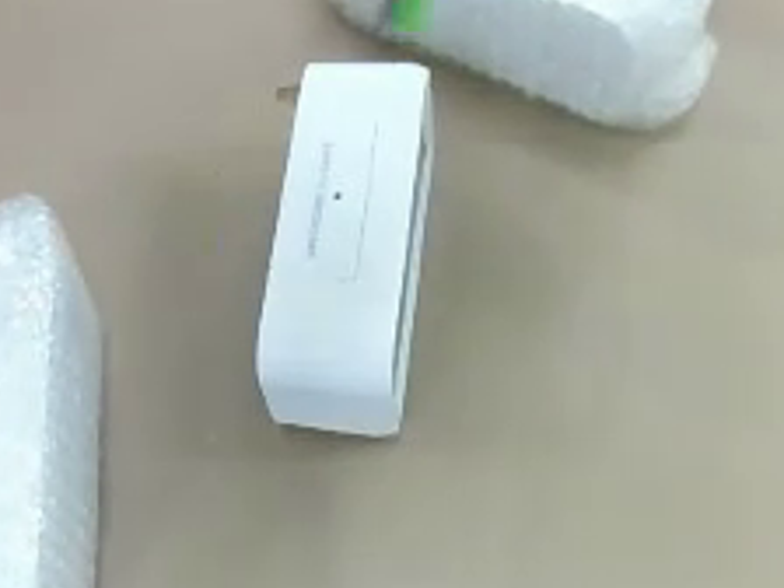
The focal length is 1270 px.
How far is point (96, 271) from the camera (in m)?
0.526
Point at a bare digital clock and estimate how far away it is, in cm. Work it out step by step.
Position in the image: (348, 246)
Opposite edges: (325, 431), (363, 65)
Apparent size = sqrt((363 - 325)^2 + (431 - 65)^2) = 368 px
True size ≈ 13.9 cm
Distance from the camera = focal length * true size / apparent size = 1270 * 13.9 / 368 = 48.0 cm
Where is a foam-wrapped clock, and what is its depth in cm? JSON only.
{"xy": [5, 456], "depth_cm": 41.8}
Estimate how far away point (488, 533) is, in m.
0.468
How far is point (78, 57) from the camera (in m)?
0.566
